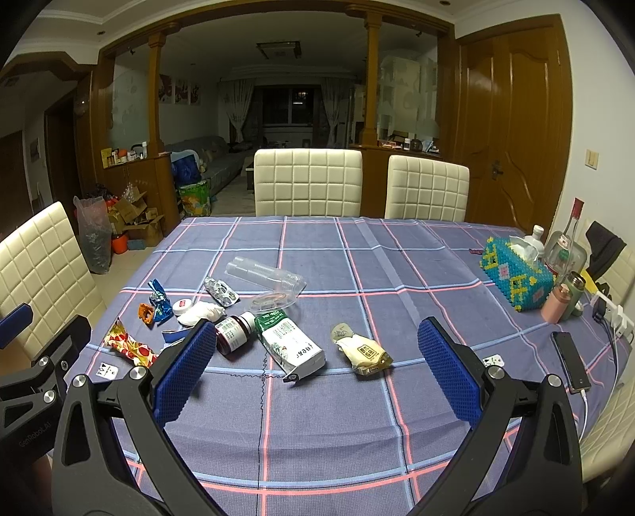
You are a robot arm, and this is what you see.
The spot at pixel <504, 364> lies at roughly 28.4 cm from the camera.
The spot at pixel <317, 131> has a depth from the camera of 539.7 cm.
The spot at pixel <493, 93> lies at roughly 115.4 cm from the camera.
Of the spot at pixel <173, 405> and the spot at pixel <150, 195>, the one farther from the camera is the spot at pixel <150, 195>.
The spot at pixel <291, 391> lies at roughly 27.4 cm from the camera.
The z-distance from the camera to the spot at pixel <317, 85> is 481.8 cm.
